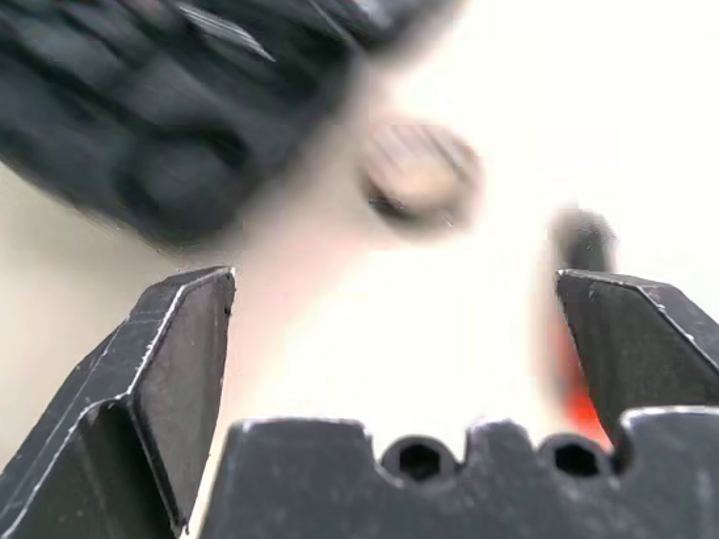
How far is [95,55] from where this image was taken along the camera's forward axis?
9.99 inches

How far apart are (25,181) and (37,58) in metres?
0.066

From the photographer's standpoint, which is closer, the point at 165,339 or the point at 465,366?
the point at 165,339

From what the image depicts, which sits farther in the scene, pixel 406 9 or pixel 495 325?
pixel 406 9

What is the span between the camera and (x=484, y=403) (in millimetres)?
200

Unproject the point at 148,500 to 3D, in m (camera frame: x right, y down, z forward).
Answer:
(-0.027, 0.029, 0.066)

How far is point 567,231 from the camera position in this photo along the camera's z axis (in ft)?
0.790

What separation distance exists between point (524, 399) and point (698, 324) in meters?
0.141

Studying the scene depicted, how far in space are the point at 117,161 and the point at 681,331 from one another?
22.0 centimetres

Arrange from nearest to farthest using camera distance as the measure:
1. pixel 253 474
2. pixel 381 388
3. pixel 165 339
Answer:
pixel 253 474
pixel 165 339
pixel 381 388

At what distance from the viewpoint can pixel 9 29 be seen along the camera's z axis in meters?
0.271

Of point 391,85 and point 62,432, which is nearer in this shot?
point 62,432

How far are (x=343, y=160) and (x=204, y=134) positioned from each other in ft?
0.215

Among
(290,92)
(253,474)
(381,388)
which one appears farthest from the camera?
(290,92)

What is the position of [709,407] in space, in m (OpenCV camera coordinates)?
(0.042, 0.017, 0.062)

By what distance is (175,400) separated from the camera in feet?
0.231

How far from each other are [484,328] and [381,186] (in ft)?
0.269

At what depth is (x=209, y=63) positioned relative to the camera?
0.260 m

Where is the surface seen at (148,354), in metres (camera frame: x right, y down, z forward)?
(-0.026, 0.011, 0.065)

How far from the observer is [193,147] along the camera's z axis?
0.235 metres

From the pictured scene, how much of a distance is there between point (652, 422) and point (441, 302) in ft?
0.557

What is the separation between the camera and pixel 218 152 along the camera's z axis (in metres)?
0.233

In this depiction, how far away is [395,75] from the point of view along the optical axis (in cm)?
28.7
